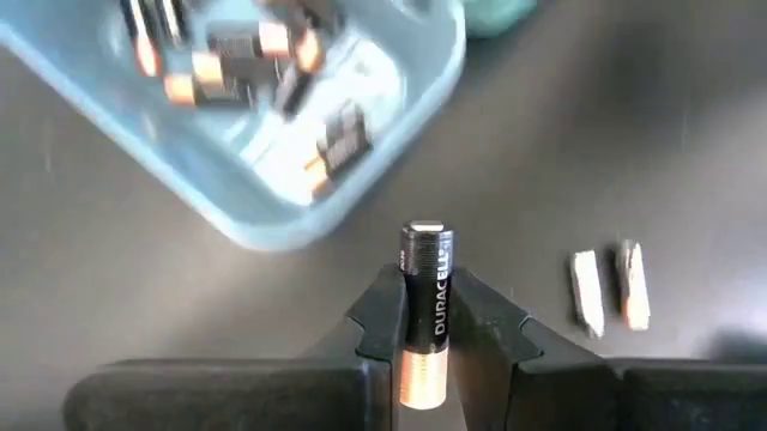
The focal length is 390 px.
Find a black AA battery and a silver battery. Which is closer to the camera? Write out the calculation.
Black AA battery: at (427, 235), depth ~ 9.3 cm
Silver battery: at (587, 289), depth ~ 24.5 cm
Comparison: 9.3 < 24.5
Closer: black AA battery
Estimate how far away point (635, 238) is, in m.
0.254
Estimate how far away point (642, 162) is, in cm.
25.3
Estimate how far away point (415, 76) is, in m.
0.237
